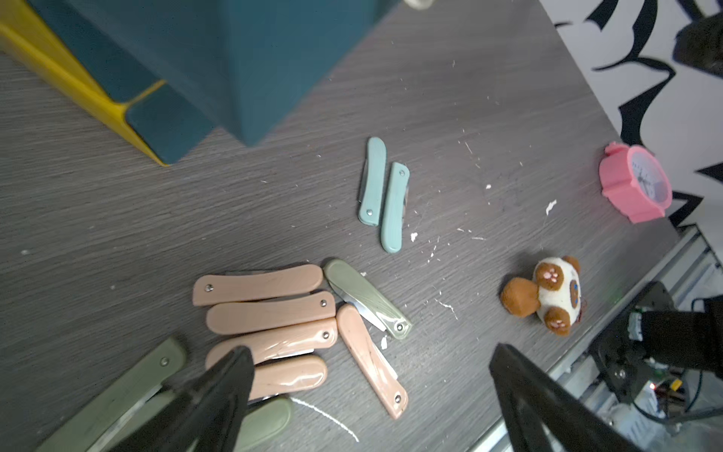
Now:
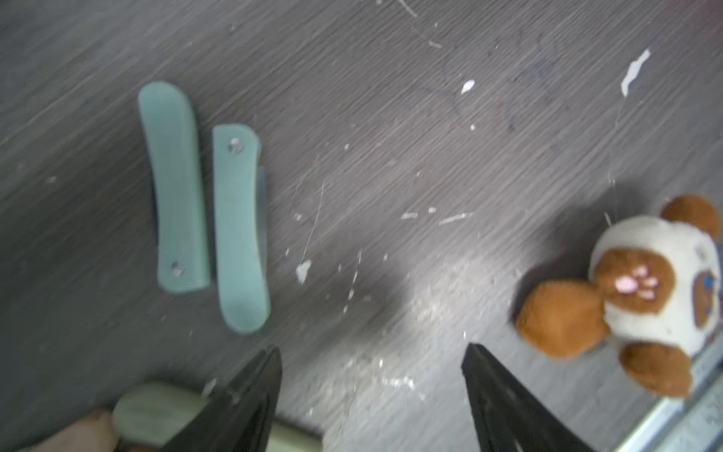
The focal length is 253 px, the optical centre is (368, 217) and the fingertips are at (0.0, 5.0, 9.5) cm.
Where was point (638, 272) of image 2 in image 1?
[551, 270]
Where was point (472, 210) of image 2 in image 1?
[485, 237]
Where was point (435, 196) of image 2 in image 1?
[471, 226]
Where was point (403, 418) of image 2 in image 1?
[447, 325]
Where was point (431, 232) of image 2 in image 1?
[468, 240]
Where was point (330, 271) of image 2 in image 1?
[425, 241]
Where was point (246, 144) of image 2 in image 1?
[405, 173]
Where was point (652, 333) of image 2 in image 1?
[556, 301]
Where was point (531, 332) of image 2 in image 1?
[507, 299]
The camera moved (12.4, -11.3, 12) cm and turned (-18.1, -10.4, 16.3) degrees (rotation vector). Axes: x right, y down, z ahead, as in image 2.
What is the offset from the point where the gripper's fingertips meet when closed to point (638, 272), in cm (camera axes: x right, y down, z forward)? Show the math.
In image 1: (551, 270)
Lens distortion: small
Corrected for the turn = (551, 270) rotated by (18.1, 10.4, -16.3) degrees = (634, 121)
Parallax in y = 121 − 272 = -151 px
Pixels from centre = 121 − 217 = -96 px
Depth = (focal length × move down − pixels from centre × move ahead) / parallax = (253 × (-11.3) − (-96) × 12) / (-151) = (-2858.9 − (-1152)) / (-151) = -1706.9 / (-151) = 11.3 cm
Right of the camera ≈ 12.1 cm
Down from the camera ≈ 2.3 cm
Offset = (right, down, depth) − fingertips = (12.1, 2.3, 11.3) − (0.0, 5.0, 9.5) = (12.1, -2.7, 1.8) cm
Would the fingertips close on that exact spot? no
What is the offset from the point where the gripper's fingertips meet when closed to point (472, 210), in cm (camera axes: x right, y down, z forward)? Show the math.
In image 1: (485, 237)
Lens distortion: small
Corrected for the turn = (485, 237) rotated by (18.1, 10.4, -16.3) degrees = (543, 107)
Parallax in y = 107 − 210 = -103 px
Pixels from centre = 107 − 217 = -110 px
Depth = (focal length × move down − pixels from centre × move ahead) / parallax = (253 × (-11.3) − (-110) × 12) / (-103) = (-2858.9 − (-1320)) / (-103) = -1538.9 / (-103) = 14.9 cm
Right of the camera = (x − centre x) × depth / focal length = (472 − 368) × 14.9 / 253 = 6.1 cm
Down from the camera = (y − centre y) × depth / focal length = (210 − 217) × 14.9 / 253 = -0.4 cm
Offset = (right, down, depth) − fingertips = (6.1, -0.4, 14.9) − (0.0, 5.0, 9.5) = (6.1, -5.4, 5.4) cm
Would the fingertips close on that exact spot? no
